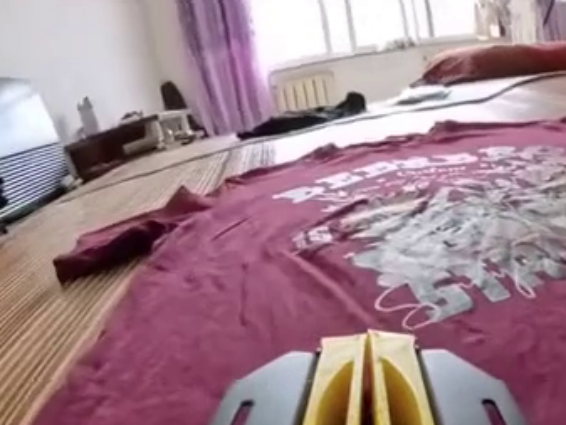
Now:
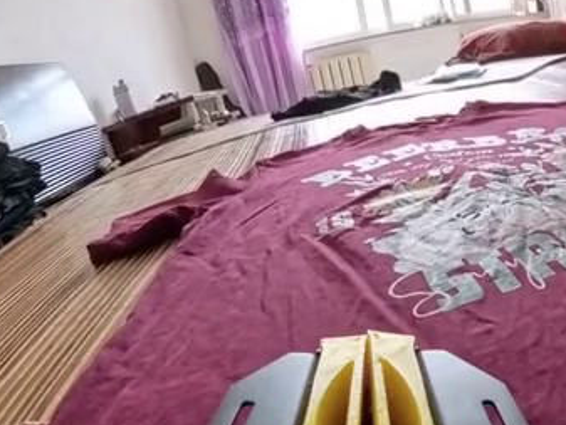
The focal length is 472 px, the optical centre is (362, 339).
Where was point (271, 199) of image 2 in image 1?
[243, 214]
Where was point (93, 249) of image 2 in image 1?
[59, 265]
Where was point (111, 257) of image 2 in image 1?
[78, 274]
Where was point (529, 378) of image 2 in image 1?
[527, 383]
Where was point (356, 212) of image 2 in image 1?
[334, 227]
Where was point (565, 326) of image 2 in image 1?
[560, 333]
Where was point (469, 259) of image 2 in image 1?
[455, 271]
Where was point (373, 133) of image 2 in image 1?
[343, 151]
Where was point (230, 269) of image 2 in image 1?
[206, 284]
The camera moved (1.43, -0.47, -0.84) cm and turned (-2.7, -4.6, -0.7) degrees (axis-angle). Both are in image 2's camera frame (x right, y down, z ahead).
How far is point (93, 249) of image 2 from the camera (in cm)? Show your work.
In image 1: (59, 265)
Lens distortion: too large to triangulate
Estimated depth ≈ 50.1 cm
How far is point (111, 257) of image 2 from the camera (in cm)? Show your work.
In image 1: (78, 274)
Lens distortion: too large to triangulate
Estimated depth ≈ 50.2 cm
